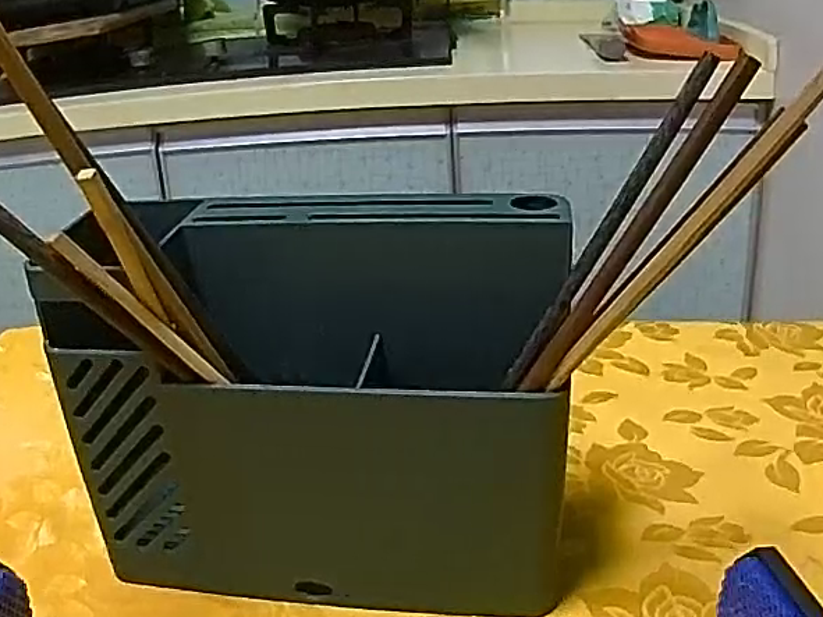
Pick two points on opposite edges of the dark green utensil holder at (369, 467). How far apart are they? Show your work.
Actual size ≈ 17.4 cm
Opposite edges: (299, 199), (299, 599)
Apparent size = 599 - 199 = 400 px
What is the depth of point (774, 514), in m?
0.392
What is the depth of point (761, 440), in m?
0.451
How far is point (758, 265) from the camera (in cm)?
102.3
